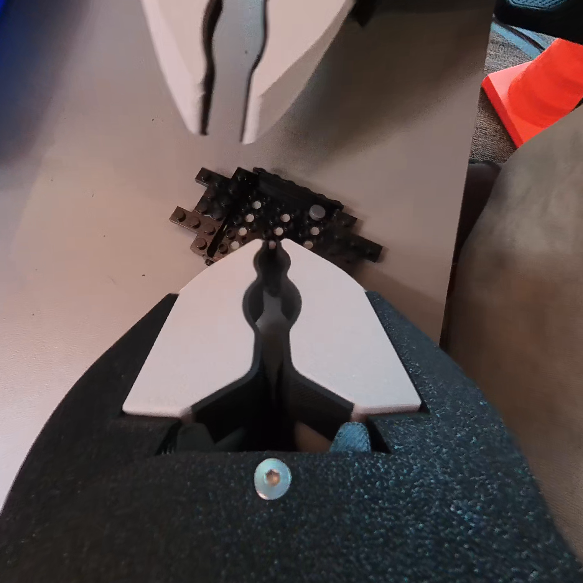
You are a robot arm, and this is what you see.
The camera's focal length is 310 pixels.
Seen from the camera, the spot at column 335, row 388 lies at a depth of 0.071 m.
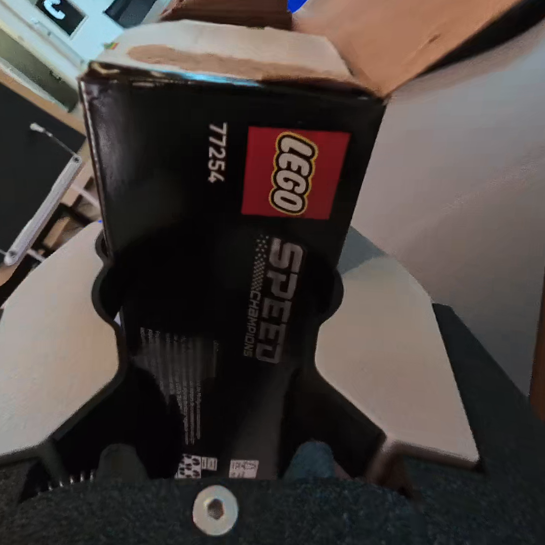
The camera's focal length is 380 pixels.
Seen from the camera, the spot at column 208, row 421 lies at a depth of 0.127 m.
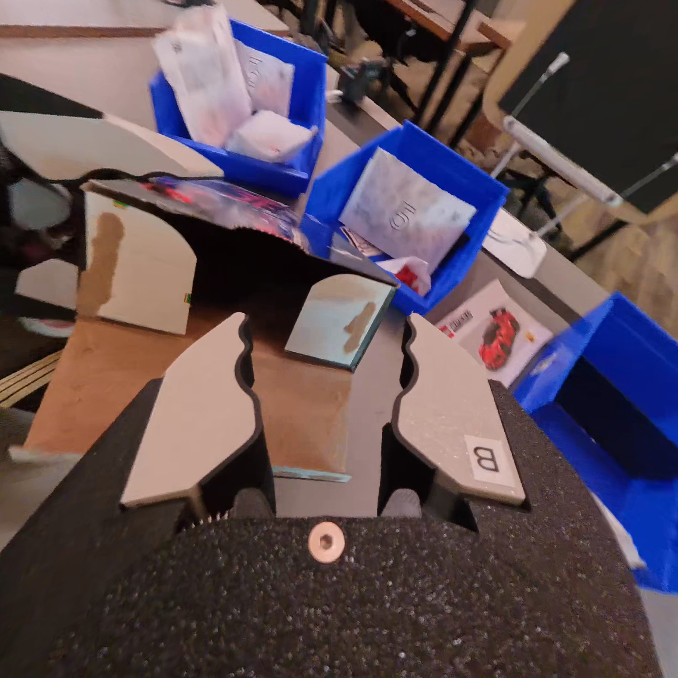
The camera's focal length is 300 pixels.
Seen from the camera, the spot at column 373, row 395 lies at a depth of 0.360 m.
